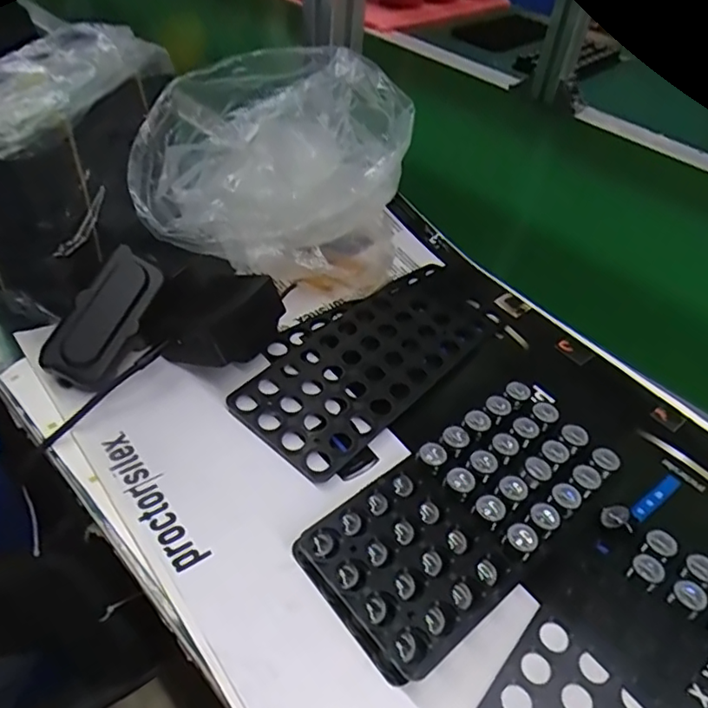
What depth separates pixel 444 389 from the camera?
1.522 ft

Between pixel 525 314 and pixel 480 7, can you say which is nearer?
pixel 525 314

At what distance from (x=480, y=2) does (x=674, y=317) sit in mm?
765

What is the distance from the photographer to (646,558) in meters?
0.353

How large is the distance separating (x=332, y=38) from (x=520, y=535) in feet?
1.419

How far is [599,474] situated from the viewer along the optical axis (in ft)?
1.227

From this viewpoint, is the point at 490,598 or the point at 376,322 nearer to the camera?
the point at 490,598

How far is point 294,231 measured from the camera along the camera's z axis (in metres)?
0.444

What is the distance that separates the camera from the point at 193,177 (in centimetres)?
43.0

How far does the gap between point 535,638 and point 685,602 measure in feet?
0.293

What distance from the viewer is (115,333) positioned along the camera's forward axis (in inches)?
16.41

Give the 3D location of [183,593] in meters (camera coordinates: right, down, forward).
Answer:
(-0.097, 0.137, 0.336)

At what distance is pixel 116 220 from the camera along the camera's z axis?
0.475m

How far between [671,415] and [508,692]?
25.3 cm

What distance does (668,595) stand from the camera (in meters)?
0.340

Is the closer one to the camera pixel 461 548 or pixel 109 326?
pixel 461 548

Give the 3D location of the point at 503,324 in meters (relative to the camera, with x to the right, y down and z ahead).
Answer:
(0.130, -0.026, 0.513)

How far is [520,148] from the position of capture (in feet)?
3.053

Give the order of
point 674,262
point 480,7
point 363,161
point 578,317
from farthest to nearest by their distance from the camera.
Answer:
point 480,7 → point 578,317 → point 674,262 → point 363,161

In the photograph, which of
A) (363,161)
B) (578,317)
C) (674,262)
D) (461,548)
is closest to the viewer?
(461,548)

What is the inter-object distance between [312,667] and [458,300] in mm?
321

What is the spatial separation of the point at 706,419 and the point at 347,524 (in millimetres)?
297

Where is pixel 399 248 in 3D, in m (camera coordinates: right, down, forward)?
(0.044, -0.102, 0.571)
